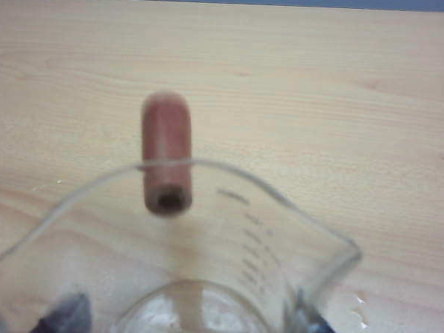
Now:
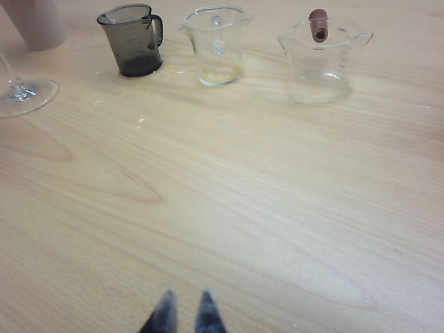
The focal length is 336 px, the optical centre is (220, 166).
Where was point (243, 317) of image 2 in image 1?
out of view
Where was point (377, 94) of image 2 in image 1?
out of view
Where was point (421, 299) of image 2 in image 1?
out of view
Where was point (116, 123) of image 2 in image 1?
out of view
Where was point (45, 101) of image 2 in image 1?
out of view
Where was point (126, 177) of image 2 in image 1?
out of view
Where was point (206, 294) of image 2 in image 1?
out of view
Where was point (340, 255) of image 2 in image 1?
out of view
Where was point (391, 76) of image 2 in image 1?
[374, 284]
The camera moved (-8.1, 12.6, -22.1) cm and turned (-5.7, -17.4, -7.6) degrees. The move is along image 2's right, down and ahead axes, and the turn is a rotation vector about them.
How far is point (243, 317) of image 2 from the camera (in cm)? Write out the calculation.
Match in image 1: out of view, so can't triangulate
Depth ≈ 17.9 cm
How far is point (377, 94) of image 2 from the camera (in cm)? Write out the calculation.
Match in image 1: out of view, so can't triangulate
Depth ≈ 30.6 cm
